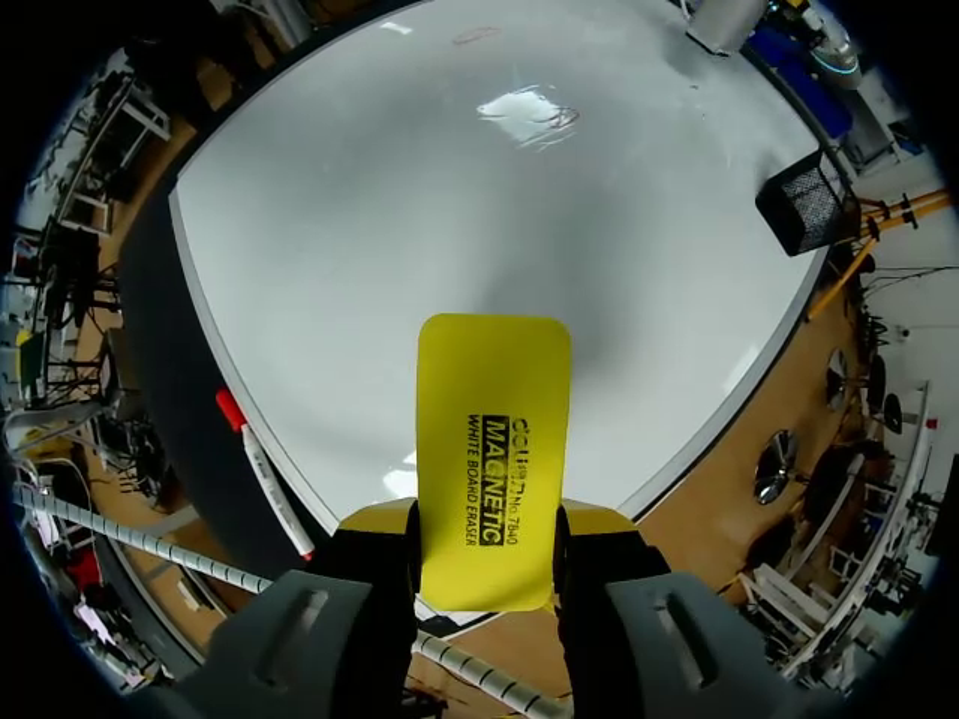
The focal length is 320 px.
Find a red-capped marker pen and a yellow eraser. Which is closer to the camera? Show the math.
Red-capped marker pen: pixel (277, 501), depth ≈ 19.4 cm
Yellow eraser: pixel (490, 370), depth ≈ 9.0 cm
Comparison: 9.0 < 19.4
Closer: yellow eraser
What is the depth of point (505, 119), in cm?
19.5
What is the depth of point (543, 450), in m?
0.09
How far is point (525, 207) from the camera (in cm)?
19.6
